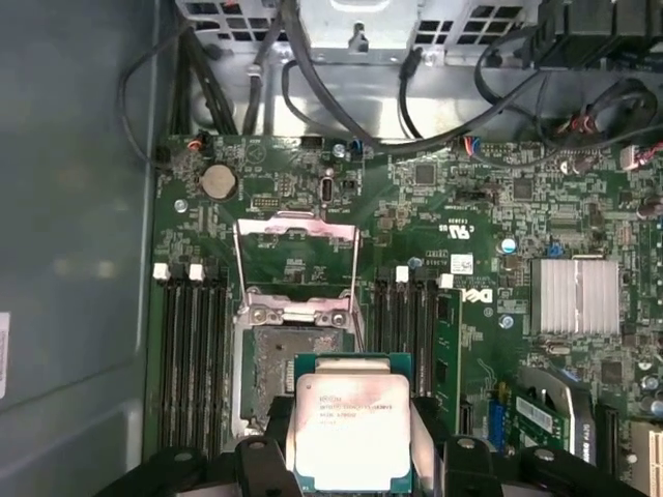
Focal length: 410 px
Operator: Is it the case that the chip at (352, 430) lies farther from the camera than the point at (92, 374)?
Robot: no
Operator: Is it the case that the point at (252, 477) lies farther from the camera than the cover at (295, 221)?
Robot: no
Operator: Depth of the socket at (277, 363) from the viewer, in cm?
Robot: 23.6 centimetres
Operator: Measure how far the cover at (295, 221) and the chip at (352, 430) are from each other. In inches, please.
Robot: 4.9 inches
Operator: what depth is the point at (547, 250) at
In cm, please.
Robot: 23.8 centimetres
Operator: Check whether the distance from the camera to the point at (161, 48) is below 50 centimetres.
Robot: yes
